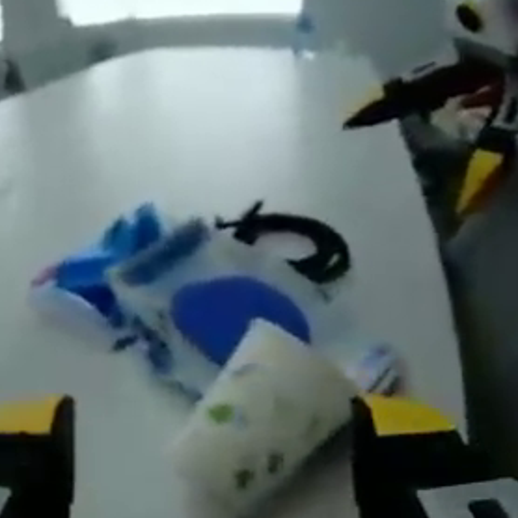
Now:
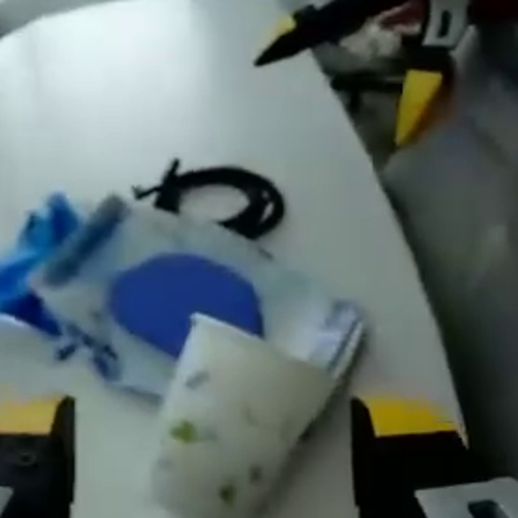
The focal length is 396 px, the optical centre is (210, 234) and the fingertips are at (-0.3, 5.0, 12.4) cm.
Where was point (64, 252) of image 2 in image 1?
[142, 257]
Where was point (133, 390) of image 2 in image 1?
[179, 386]
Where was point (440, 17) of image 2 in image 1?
[509, 103]
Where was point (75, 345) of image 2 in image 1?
[135, 338]
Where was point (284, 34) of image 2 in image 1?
[373, 102]
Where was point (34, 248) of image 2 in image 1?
[114, 249]
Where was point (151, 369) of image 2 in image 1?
[198, 373]
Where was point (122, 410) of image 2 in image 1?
[164, 404]
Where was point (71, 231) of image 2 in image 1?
[152, 241]
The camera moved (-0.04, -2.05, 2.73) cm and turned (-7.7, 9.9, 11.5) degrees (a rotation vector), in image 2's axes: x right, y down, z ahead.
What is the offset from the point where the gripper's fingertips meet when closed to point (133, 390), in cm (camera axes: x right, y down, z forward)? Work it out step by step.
Same point in image 1: (179, 386)
Lens distortion: large, but it mostly cancels out here
Corrected for the turn = (179, 386) rotated by (7.7, -9.9, -11.5) degrees = (137, 340)
Shift in y = 340 - 390 = -50 px
Pixels from centre = 340 - 234 = 106 px
Depth = (focal length × move down - pixels from centre × move ahead) / shift = (396 × (-2.05) - 106 × 2.73) / (-50) = (-811.8 - 289.38) / (-50) = -1101.18 / (-50) = 22.0 cm
Right of the camera ≈ -4.6 cm
Down from the camera ≈ 9.3 cm
From the fingertips = (right, down, depth) - fingertips = (-4.6, 9.3, 22.0) - (-0.3, 5.0, 12.4) = (-4.3, 4.3, 9.6) cm
Between the fingers? no
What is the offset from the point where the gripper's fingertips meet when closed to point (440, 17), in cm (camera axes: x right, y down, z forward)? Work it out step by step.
Same point in image 1: (509, 103)
Lens distortion: too large to triangulate
Depth ≈ 20.0 cm
Right of the camera ≈ 15.2 cm
Down from the camera ≈ -14.3 cm
From the fingertips = (right, down, depth) - fingertips = (15.2, -14.3, 20.0) - (-0.3, 5.0, 12.4) = (15.5, -19.3, 7.6) cm
Between the fingers? no
